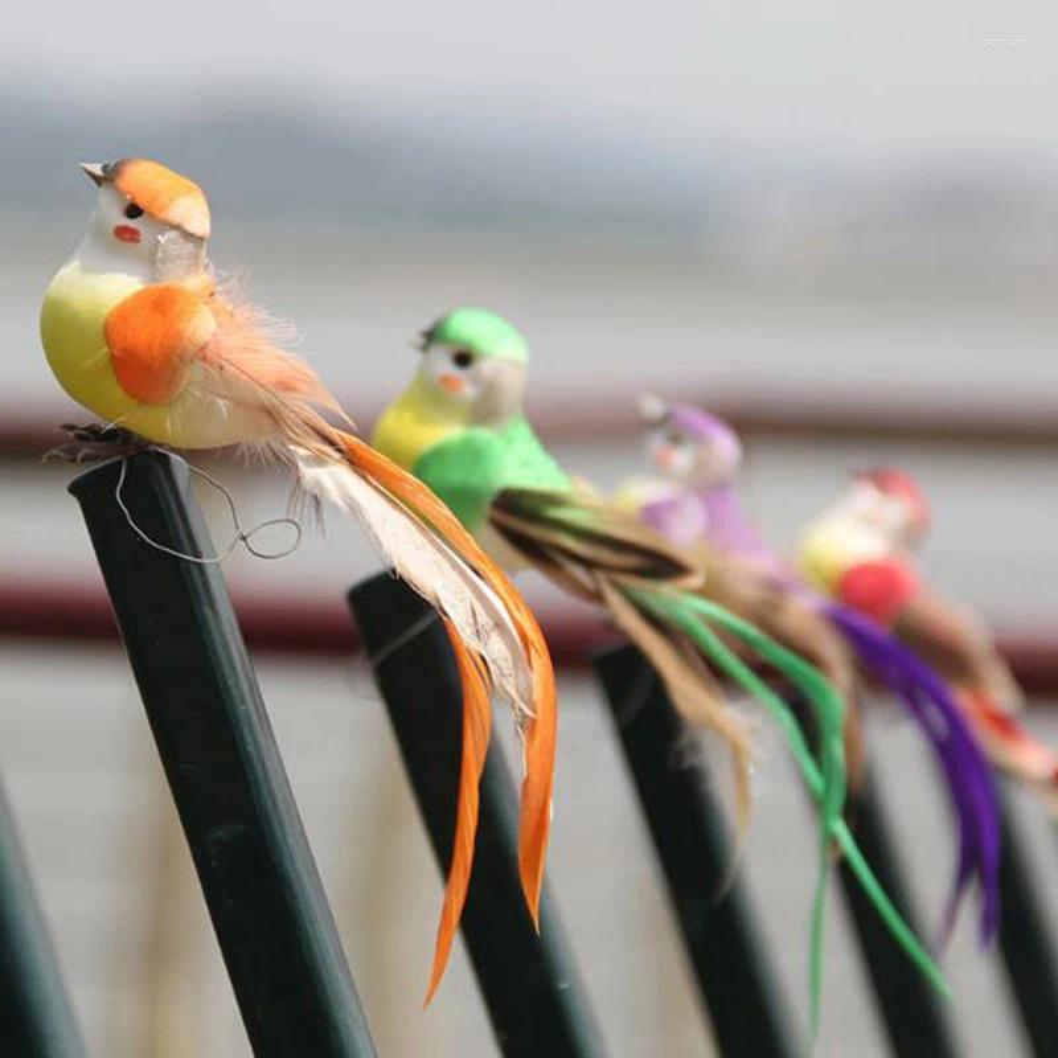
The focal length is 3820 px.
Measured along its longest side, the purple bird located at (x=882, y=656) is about one hundred sixty-five millimetres.
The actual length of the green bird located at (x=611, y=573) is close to one hundred ninety-five millimetres.
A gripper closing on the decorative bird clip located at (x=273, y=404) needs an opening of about forty-seven millimetres.
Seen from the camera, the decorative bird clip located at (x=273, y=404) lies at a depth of seven hundred fifty-nine millimetres.
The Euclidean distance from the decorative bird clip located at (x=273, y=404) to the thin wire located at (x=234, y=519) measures thirty-eight millimetres.
